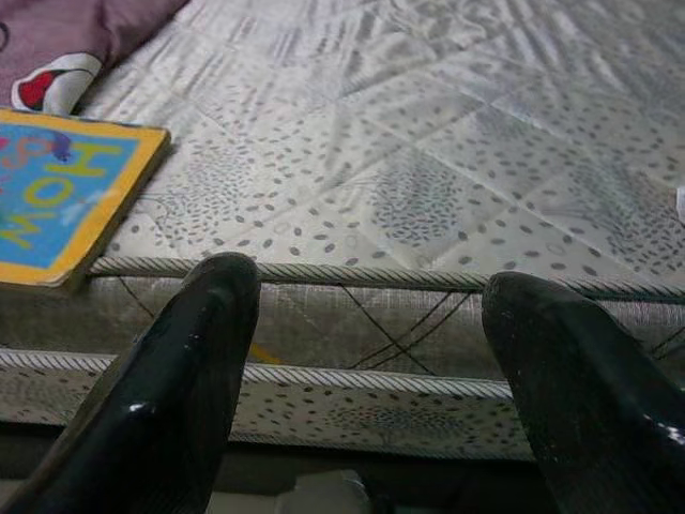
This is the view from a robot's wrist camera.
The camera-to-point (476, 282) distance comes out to 26.1 cm.
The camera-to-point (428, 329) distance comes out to 26.3 cm.
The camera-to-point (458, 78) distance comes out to 43.6 cm.
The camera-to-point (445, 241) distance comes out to 28.3 cm.
